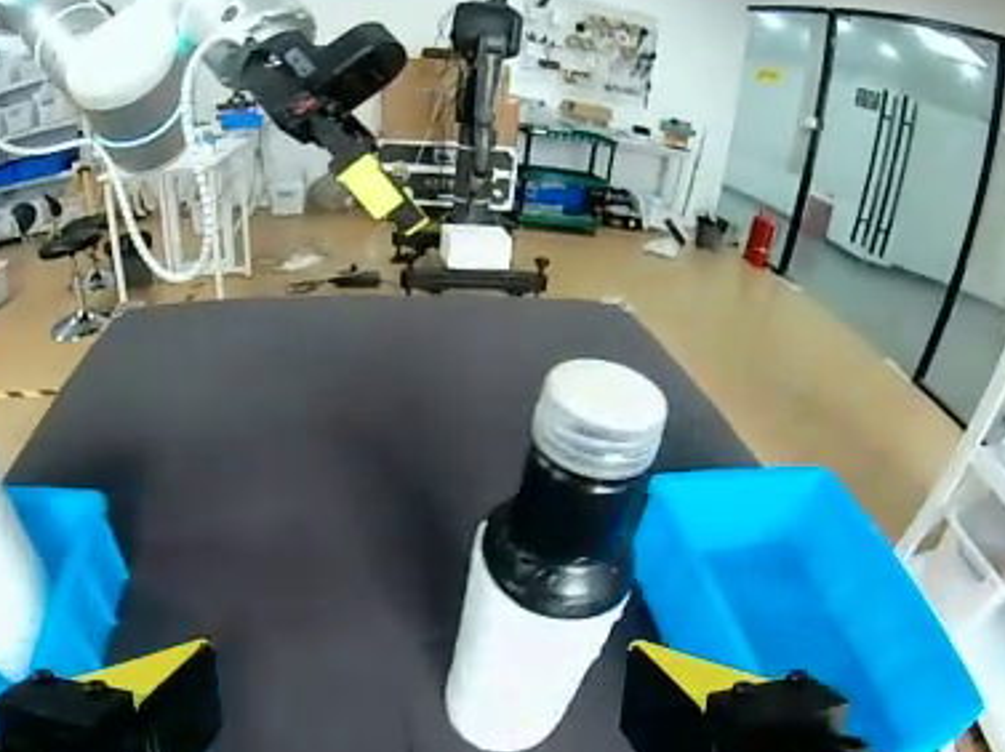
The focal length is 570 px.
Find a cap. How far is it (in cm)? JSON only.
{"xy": [598, 420], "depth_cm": 15.7}
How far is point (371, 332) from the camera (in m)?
0.611
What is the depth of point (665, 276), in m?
3.188
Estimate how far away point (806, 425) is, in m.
2.034
